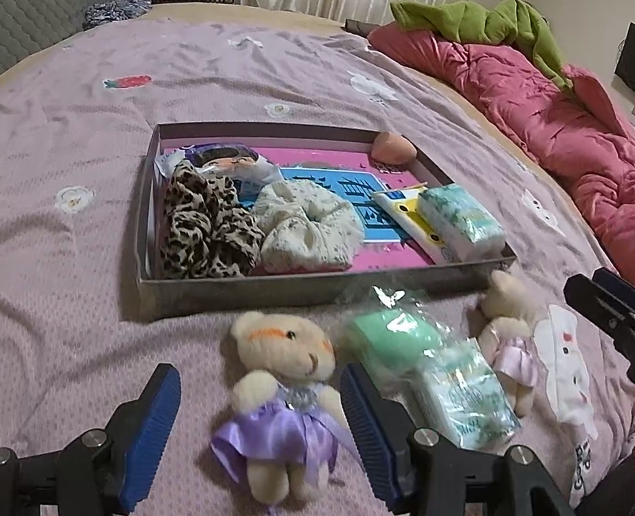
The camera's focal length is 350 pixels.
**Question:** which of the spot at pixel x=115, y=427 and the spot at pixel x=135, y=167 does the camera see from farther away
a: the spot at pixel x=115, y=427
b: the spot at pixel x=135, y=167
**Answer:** b

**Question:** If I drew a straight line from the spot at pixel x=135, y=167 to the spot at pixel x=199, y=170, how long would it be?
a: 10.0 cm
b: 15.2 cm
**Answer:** a

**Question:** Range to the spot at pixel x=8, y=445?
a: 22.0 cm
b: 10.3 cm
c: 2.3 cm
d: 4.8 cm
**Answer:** b

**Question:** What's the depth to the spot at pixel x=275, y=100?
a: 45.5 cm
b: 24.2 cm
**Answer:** a

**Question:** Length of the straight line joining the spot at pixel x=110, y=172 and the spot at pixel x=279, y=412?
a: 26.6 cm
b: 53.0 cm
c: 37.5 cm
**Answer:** a

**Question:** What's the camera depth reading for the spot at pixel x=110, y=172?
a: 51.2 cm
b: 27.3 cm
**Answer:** b

